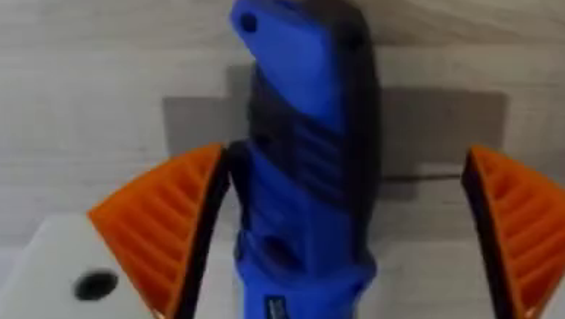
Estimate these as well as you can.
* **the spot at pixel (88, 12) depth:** 8 in
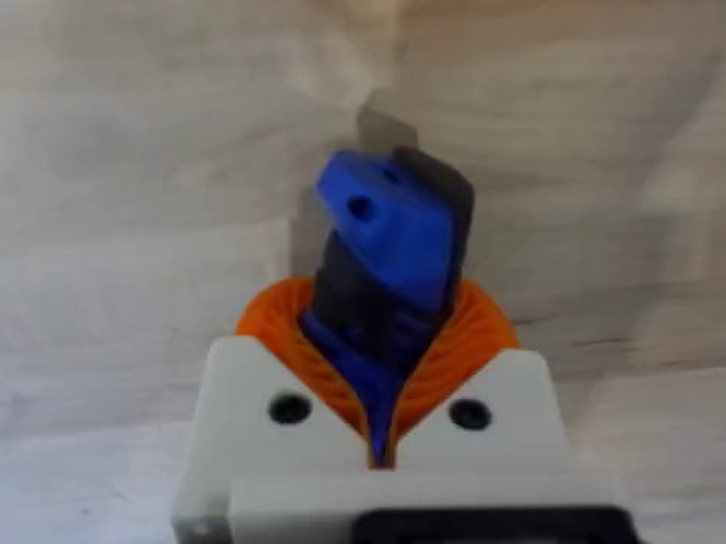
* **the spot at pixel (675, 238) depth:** 8 in
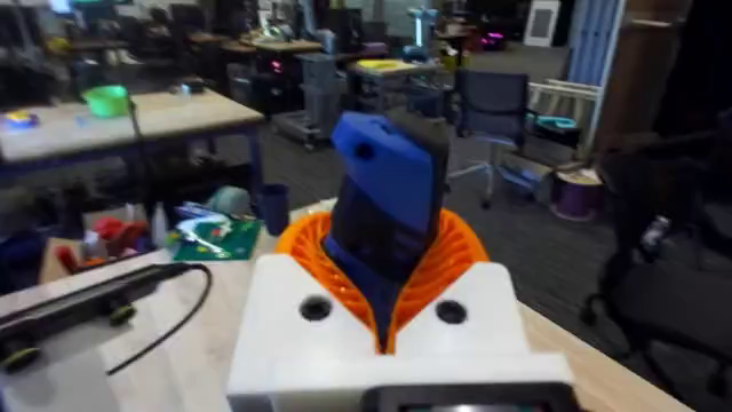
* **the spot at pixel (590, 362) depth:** 25 in
